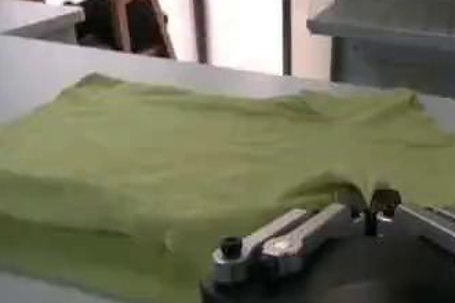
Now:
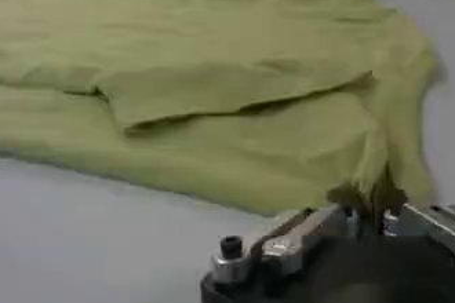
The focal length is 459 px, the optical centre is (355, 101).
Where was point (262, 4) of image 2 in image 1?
[339, 128]
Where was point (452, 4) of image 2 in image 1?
out of view
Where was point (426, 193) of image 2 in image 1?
out of view
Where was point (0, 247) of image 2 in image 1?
out of view
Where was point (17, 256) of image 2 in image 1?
out of view
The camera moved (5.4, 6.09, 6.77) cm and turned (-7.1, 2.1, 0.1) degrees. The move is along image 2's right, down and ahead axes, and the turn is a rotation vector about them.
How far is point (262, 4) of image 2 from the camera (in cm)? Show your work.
Same point in image 1: (339, 128)
Lens distortion: small
Without the rotation = (339, 128) rotated by (7.1, -2.1, -0.1) degrees = (322, 71)
Disparity in y = 71 − 4 = 67 px
Pixels from centre = 71 − 101 = -30 px
Depth = (focal length × move down − pixels from centre × move ahead) / disparity = (459 × 6.09 − (-30) × 6.77) / 67 = (2795.31 − (-203.1)) / 67 = 2998.41 / 67 = 44.8 cm
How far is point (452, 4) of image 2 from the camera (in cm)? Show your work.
Same point in image 1: out of view, so can't triangulate
Depth by eye ≈ 48.1 cm
